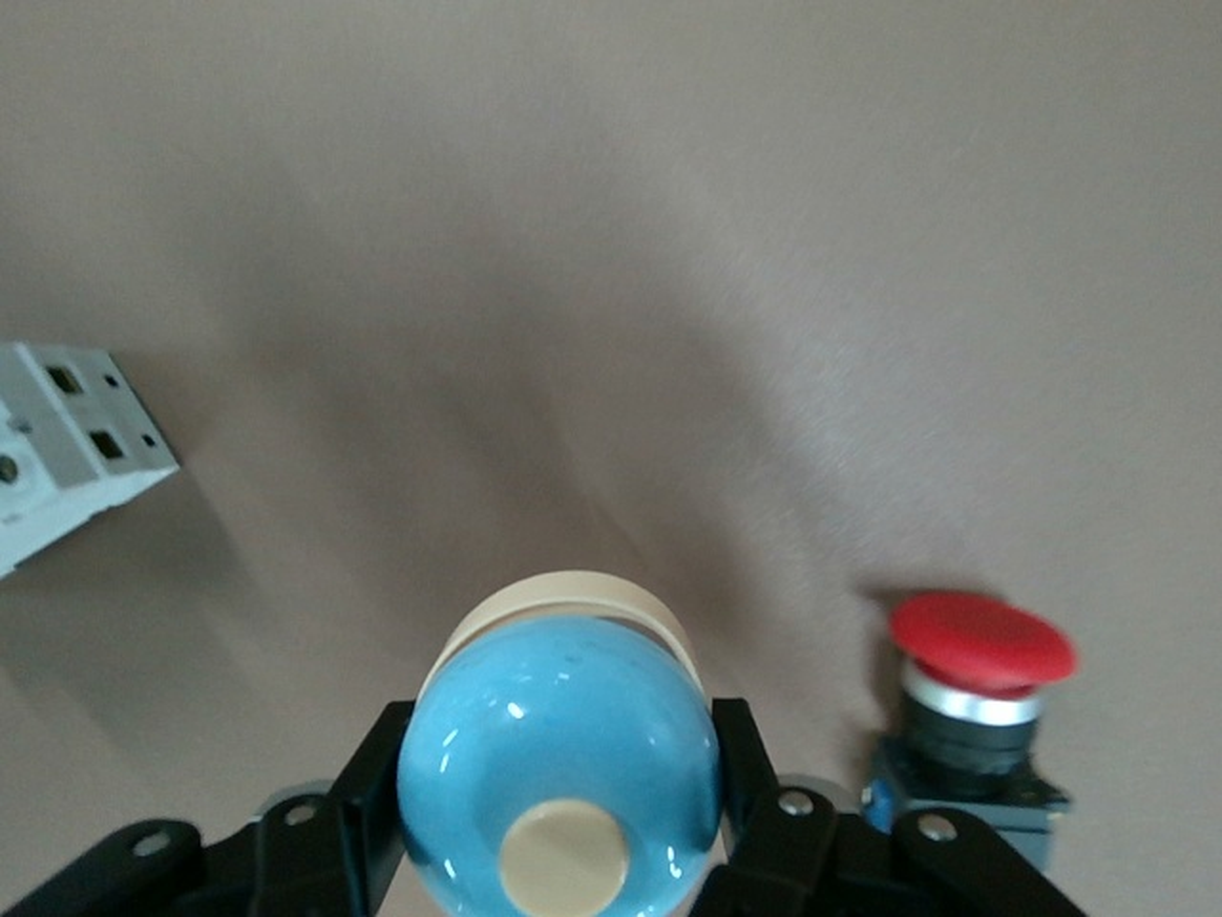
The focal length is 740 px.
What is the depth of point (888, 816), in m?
0.17
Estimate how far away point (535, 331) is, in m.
0.18
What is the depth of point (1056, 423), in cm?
17.6
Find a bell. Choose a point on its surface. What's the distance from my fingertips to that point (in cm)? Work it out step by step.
Where the fingertips would meet: pixel (566, 730), depth ≈ 16.4 cm
Bell: pixel (556, 755), depth ≈ 11.6 cm
Ahead = object depth - fingertip depth = 11.6 - 16.4 = -4.8 cm
Right of the fingertips ≈ 0.2 cm
Down from the fingertips ≈ -1.4 cm
Distance = sqrt(ahead^2 + right^2 + down^2) = sqrt((-4.8)^2 + 0.2^2 + (-1.4)^2) = 5.0 cm
